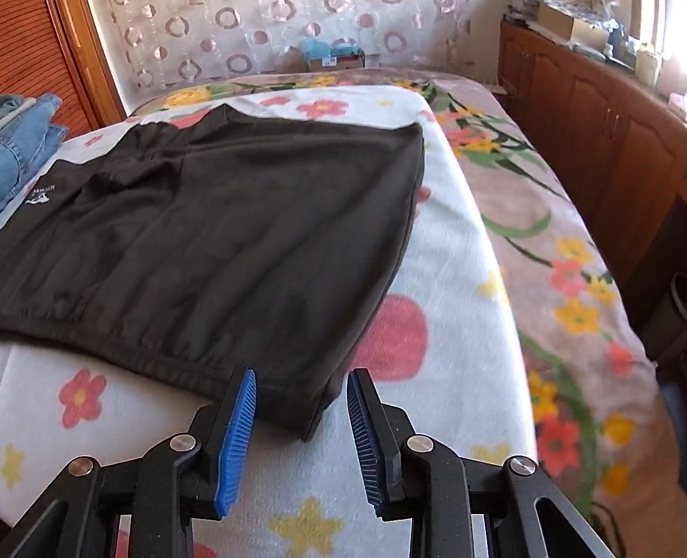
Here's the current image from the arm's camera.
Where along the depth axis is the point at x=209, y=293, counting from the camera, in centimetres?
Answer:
That's 18.6 cm.
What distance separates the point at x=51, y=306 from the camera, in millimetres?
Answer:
Roughly 185 mm.
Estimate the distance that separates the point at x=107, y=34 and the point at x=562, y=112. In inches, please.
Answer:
Just about 102.2 in.
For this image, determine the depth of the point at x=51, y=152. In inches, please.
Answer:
Estimated at 14.8 in.
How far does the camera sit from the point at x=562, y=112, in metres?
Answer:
It's roughly 1.249 m from the lens.
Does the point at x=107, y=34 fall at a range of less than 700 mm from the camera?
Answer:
no
